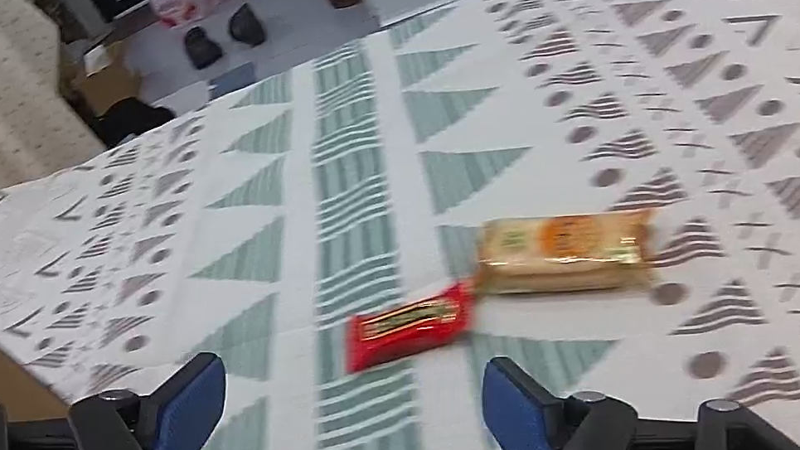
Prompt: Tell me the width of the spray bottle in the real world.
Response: can't see any spray bottle

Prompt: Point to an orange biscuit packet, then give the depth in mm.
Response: (563, 252), 293 mm

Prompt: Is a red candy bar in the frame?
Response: yes

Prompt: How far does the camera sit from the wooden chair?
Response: not found

